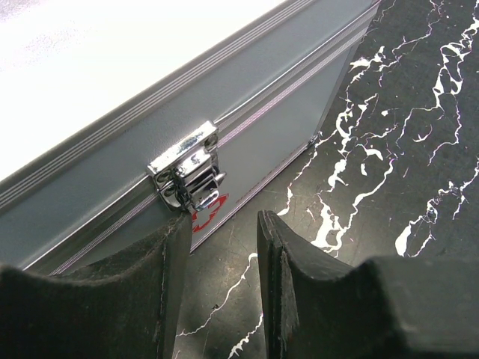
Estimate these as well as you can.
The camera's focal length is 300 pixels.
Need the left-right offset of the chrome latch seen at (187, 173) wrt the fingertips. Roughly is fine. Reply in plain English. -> That's 0.01 meters to the left.
